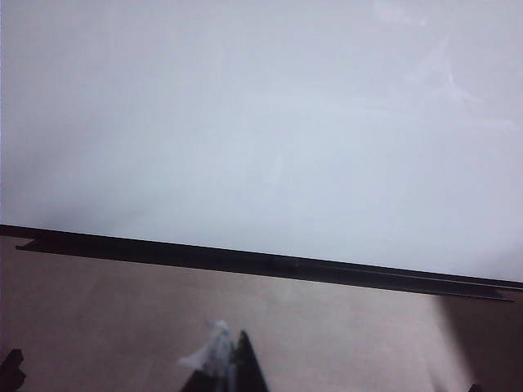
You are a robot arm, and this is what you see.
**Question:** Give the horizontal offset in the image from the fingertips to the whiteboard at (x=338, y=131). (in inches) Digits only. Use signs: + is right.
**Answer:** 3.2

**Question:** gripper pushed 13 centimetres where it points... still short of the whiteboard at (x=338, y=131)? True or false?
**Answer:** true

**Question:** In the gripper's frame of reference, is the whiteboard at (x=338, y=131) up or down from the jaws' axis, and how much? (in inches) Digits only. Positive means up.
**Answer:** -2.0

